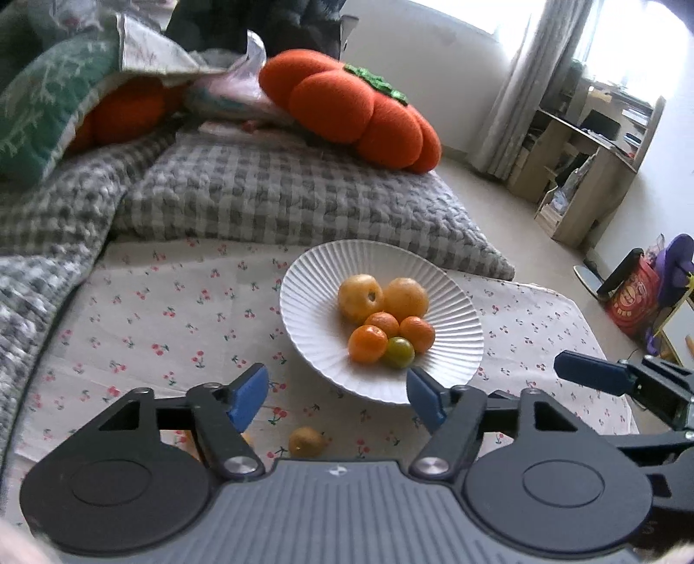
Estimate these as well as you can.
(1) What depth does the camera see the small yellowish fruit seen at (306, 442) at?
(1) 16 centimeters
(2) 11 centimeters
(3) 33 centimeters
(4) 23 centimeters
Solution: 4
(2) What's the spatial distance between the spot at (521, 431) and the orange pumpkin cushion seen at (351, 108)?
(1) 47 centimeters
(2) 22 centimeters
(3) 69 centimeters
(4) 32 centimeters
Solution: 1
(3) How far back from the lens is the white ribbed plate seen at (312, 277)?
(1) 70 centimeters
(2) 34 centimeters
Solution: 2
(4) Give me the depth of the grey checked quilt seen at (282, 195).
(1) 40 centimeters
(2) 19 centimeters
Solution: 1
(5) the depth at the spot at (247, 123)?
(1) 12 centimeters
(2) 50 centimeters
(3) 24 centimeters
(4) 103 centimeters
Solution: 2
